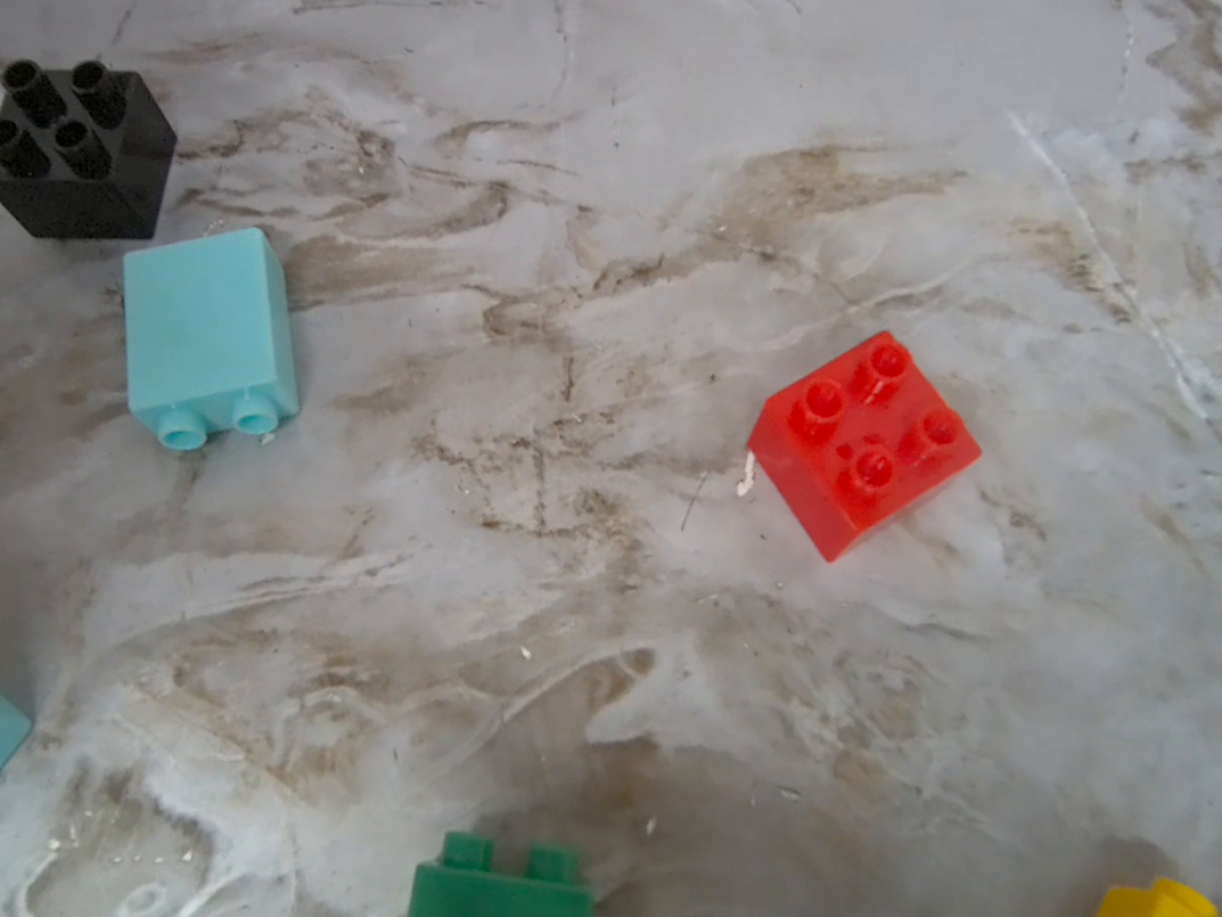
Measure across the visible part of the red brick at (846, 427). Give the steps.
Real size ≈ 3.1 cm
Edge pixels: (809, 375), (904, 509)
Size in the image = sqrt((904 - 809)^2 + (509 - 375)^2) = 164 px
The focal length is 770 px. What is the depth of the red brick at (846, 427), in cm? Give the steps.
Depth = focal length * real size / size in the image = 770 * 3.1 / 164 = 14.6 cm
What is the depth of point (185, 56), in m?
0.212
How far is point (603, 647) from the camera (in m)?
0.161
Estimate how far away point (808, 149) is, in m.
0.199
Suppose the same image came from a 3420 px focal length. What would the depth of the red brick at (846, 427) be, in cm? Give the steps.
Depth = focal length * real size / size in the image = 3420 * 3.1 / 164 = 64.6 cm
